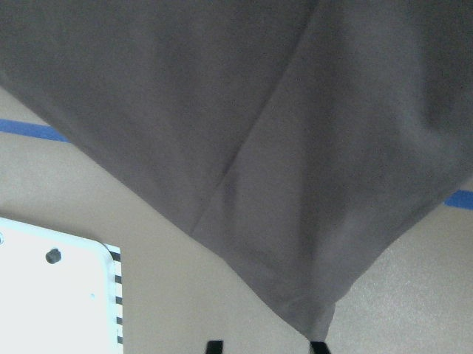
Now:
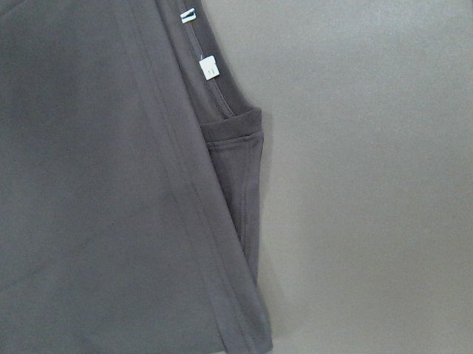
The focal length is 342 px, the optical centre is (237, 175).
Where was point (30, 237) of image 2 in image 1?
out of view
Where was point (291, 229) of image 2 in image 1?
out of view
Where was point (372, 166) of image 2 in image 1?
out of view
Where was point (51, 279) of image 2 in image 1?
out of view
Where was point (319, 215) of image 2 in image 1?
out of view
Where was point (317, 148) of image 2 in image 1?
out of view
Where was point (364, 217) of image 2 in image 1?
out of view
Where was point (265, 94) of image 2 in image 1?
out of view
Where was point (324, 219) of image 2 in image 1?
out of view
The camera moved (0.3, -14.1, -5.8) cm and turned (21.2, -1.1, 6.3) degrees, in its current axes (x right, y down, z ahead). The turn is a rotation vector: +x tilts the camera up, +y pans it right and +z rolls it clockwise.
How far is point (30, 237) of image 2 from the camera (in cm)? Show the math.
Same point in image 1: out of view, so can't triangulate
Depth ≈ 33.5 cm
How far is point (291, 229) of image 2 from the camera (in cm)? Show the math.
Same point in image 1: out of view, so can't triangulate
Depth ≈ 26.1 cm
